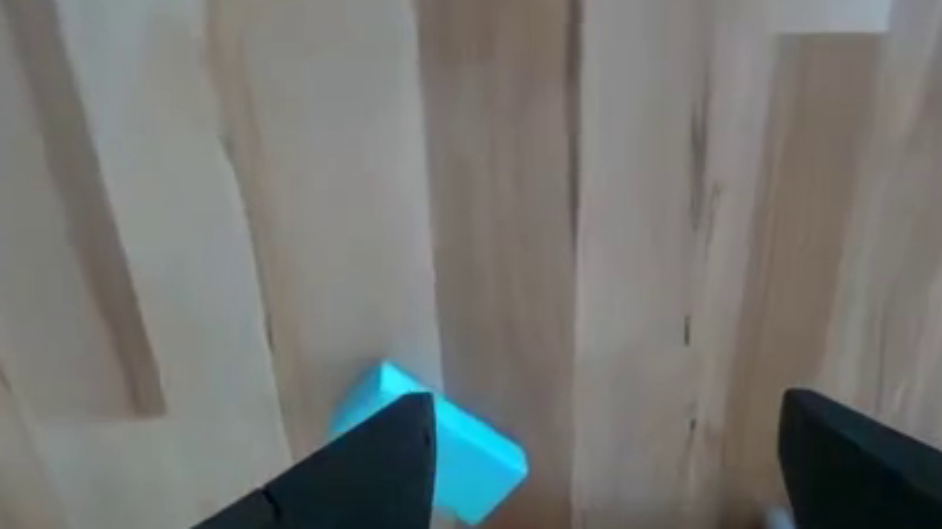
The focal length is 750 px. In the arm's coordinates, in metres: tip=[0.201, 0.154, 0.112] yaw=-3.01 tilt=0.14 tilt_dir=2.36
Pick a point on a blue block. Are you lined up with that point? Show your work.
Blue block: pixel (481, 462)
Going straight down, the gripper lands at: (546, 170)
Offset right in the picture ≈ -0.022 m
Offset up in the picture ≈ -0.094 m
Picture right, in the arm's axes = (cos(yaw), sin(yaw)) = (cos(-3.01), sin(-3.01)) = (-0.991, -0.131)
Picture up, in the arm's axes = (-sin(yaw), cos(yaw)) = (0.131, -0.991)
Move = offset right × picture right + offset up × picture up = -0.022 × (-0.991, -0.131) + (-0.094) × (0.131, -0.991) = (0.009, 0.096) m
Goal = tip + move = (0.201, 0.154) + (0.009, 0.096) = (0.210, 0.250) m
Length of the move = √(0.009² + 0.096²) = 0.096 m
Lined up (within 0.02 m)? 0.096 ≥ 0.02, so no
